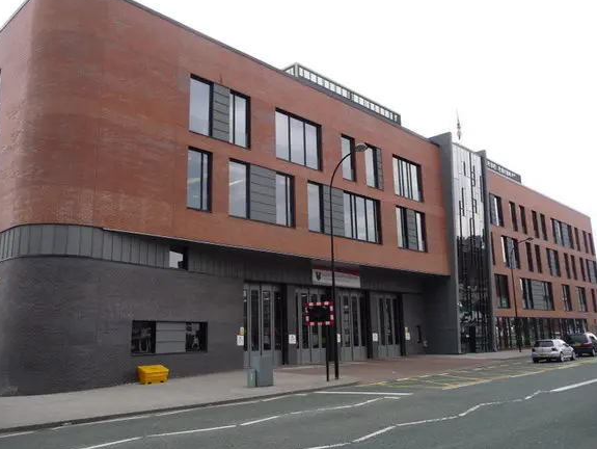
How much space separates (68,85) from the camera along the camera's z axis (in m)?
20.5

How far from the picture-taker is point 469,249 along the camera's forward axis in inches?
1643

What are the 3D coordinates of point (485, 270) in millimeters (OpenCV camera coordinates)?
(15261, 3769, 43146)

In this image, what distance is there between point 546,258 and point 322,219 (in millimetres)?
36369

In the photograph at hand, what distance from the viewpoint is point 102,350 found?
19828mm

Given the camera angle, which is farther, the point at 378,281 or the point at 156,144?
the point at 378,281

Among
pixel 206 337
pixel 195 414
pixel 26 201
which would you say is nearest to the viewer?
pixel 195 414

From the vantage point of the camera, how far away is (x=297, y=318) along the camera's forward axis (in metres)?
29.9

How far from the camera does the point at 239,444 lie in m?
9.31

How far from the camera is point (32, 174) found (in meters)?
19.6

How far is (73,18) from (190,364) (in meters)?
15.3

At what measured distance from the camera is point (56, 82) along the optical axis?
20438 mm

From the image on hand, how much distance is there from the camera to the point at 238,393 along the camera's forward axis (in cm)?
1729

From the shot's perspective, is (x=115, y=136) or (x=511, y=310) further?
(x=511, y=310)

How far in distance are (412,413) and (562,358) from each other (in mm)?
24509

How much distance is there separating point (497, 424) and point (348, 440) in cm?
347

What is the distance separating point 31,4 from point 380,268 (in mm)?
23951

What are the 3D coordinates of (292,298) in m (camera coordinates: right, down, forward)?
(-0.35, 4.17, 29.59)

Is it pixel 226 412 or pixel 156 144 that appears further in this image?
pixel 156 144

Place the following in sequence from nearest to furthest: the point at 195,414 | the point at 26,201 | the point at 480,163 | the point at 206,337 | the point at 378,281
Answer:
1. the point at 195,414
2. the point at 26,201
3. the point at 206,337
4. the point at 378,281
5. the point at 480,163

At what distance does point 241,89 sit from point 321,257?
9.84m

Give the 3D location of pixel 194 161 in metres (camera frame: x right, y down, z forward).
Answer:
(-4.81, -2.91, 24.28)

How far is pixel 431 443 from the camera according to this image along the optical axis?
9126 millimetres
